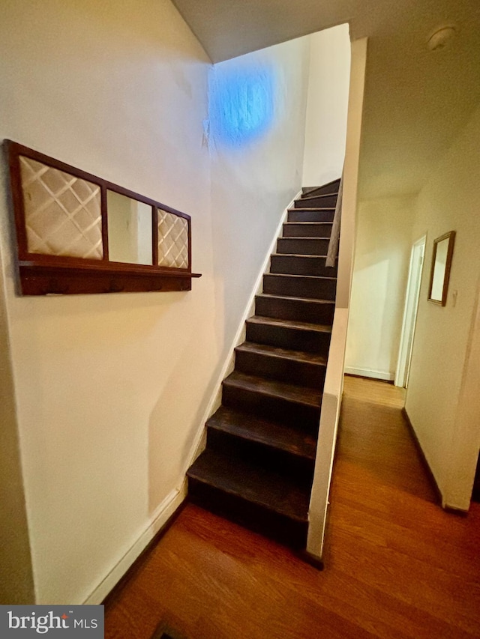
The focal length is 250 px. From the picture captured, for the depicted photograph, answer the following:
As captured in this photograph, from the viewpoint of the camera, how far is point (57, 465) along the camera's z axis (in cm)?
83

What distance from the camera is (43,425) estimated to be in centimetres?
77

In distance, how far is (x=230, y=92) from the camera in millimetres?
1646

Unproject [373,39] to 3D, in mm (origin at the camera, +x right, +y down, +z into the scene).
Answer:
(652, -1374, 1222)

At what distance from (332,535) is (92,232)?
189 centimetres

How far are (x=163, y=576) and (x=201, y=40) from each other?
8.71 ft

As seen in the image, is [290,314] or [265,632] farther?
[290,314]

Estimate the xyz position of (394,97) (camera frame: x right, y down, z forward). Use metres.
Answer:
(0.97, -1.40, 1.57)

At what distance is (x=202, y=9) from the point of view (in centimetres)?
112

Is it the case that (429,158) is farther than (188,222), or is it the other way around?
(429,158)

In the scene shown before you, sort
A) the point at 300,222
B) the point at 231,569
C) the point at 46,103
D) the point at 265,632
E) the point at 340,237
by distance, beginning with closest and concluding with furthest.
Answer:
the point at 46,103 → the point at 265,632 → the point at 231,569 → the point at 340,237 → the point at 300,222

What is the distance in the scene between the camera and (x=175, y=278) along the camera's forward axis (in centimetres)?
124

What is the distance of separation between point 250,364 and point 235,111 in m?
1.82

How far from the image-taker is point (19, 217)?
65 cm

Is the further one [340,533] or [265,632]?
[340,533]

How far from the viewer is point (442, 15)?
1062mm

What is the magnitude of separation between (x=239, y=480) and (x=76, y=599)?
0.82m

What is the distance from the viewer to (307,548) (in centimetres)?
126

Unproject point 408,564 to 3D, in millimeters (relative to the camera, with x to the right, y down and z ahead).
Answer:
(847, 1234, 1255)

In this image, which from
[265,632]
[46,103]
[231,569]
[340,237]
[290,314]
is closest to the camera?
[46,103]

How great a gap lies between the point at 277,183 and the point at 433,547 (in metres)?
3.11

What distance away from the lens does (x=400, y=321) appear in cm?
340

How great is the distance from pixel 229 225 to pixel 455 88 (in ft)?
4.98
